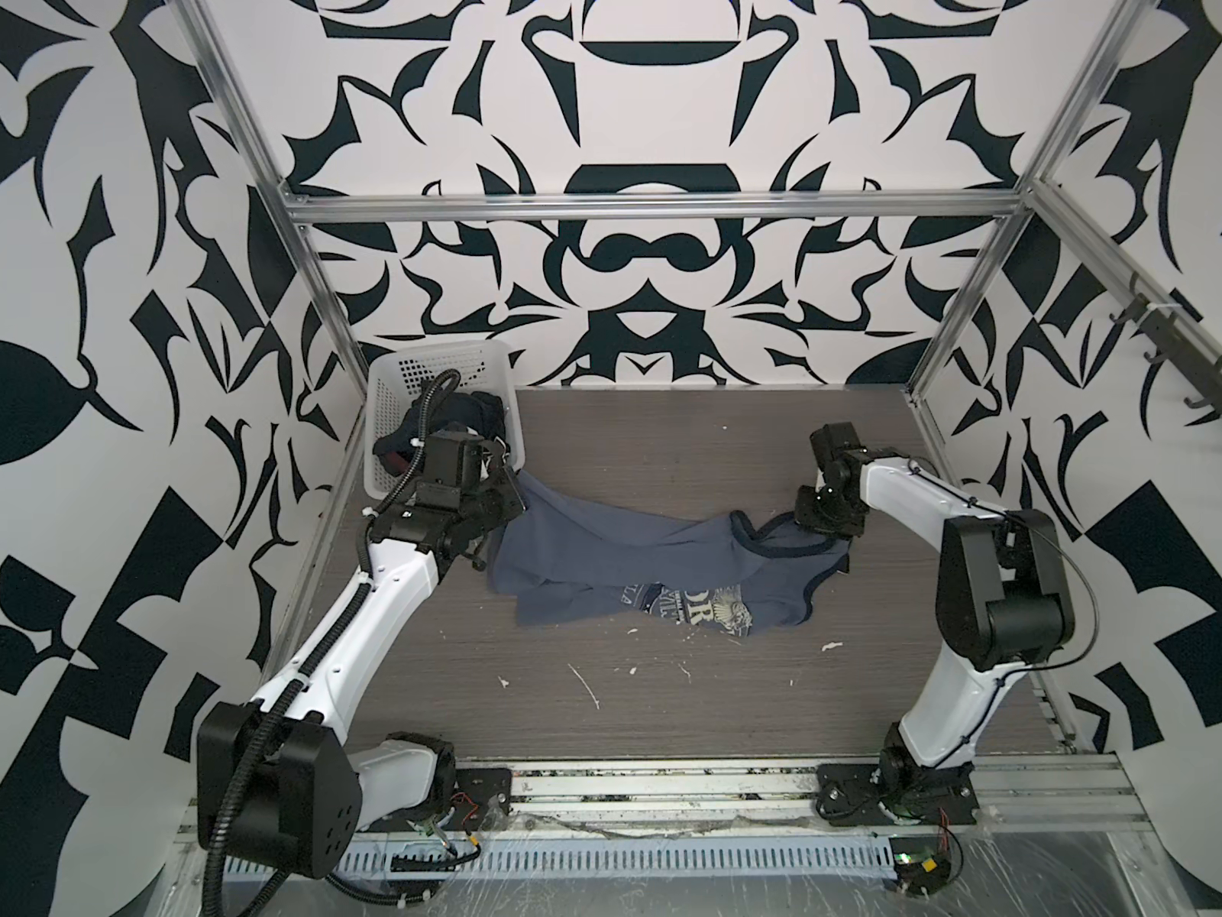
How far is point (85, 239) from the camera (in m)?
0.610
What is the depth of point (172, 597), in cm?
74.1
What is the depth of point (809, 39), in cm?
79.0
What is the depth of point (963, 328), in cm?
112.2
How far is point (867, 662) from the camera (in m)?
0.873
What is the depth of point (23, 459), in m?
0.541
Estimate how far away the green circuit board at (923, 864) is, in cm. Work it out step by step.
Physical span ~ 7.7 cm
Endpoints: (893, 868), (953, 860)
Apparent span = sqrt((953 - 893)**2 + (868 - 860)**2) = 61 px
Focal length ~ 580 px
Depth = focal length * physical span / apparent span = 580 * 7.7 / 61 = 73.2 cm
